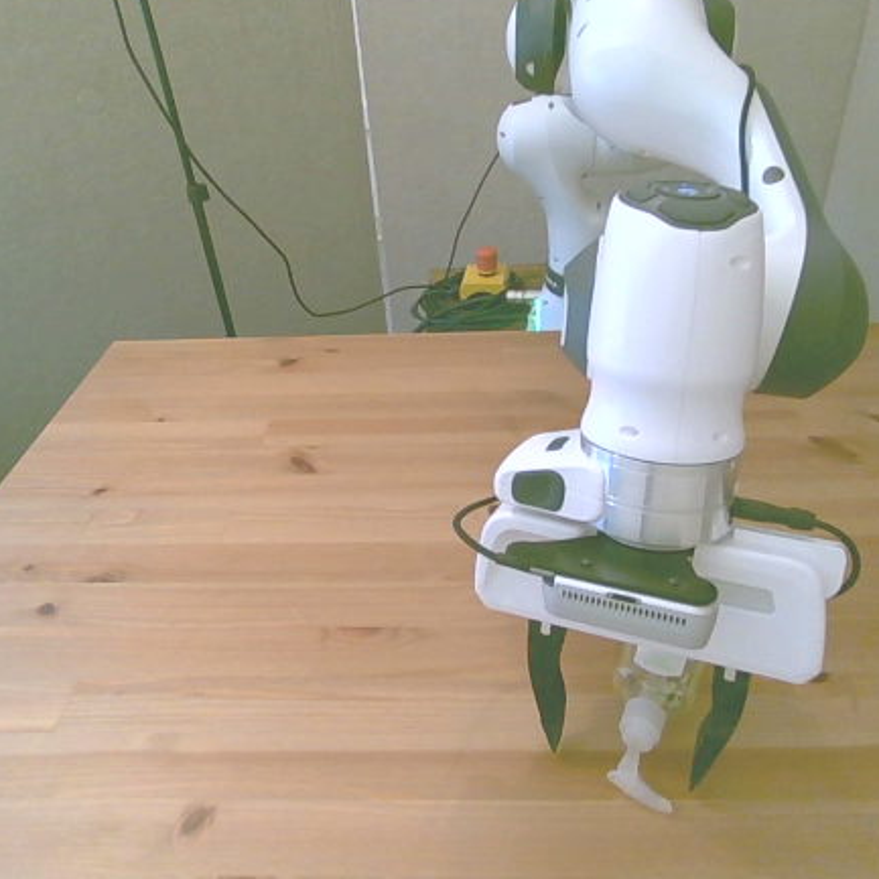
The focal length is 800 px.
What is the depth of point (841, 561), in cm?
41.4
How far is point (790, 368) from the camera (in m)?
0.46
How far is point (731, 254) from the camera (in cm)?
37.0
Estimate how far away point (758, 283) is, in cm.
38.1
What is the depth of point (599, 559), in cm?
45.3
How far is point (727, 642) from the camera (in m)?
0.43
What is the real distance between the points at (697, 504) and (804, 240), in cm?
18.8
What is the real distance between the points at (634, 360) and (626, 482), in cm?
6.4
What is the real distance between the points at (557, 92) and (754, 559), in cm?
52.5
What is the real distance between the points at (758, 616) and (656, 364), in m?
0.15
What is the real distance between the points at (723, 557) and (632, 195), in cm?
19.4
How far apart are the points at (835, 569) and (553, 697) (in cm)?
18.7
